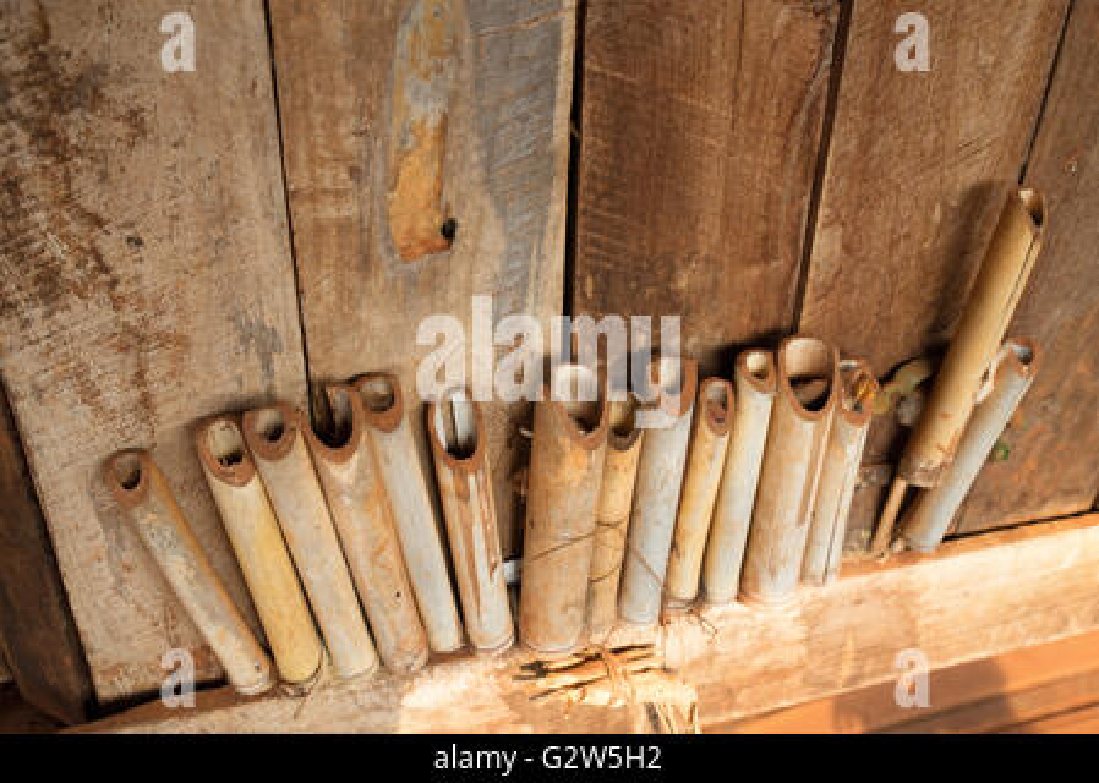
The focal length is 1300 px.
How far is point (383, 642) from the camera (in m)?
1.020
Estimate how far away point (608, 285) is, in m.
0.947
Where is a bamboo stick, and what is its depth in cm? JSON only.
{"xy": [561, 519], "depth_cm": 97.6}
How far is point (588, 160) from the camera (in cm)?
88.8
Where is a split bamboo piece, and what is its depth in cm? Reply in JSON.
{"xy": [970, 353], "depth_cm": 100.7}
